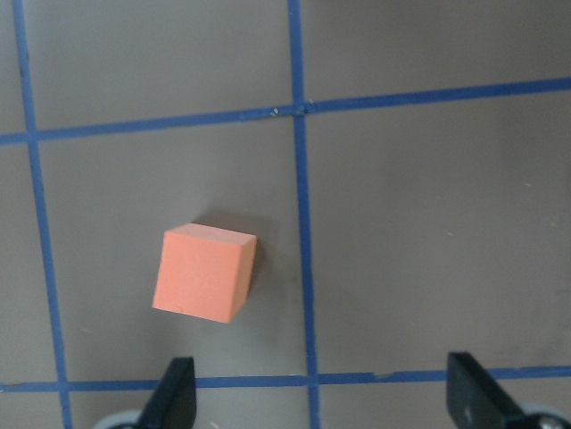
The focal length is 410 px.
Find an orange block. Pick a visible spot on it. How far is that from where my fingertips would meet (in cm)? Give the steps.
Where the fingertips would meet: pixel (318, 365), depth ≈ 16.0 cm
Orange block: pixel (207, 261), depth ≈ 30.7 cm
Ahead = object depth − fingertip depth = 30.7 − 16.0 = 14.7 cm
Right of the fingertips ≈ -7.1 cm
Down from the fingertips ≈ -2.4 cm
Total distance = √(ahead² + right² + down²) = √(14.7² + (-7.1)² + (-2.4)²) = 16.5 cm
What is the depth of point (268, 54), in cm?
34.8
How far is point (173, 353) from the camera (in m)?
0.383
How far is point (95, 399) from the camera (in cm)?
39.5
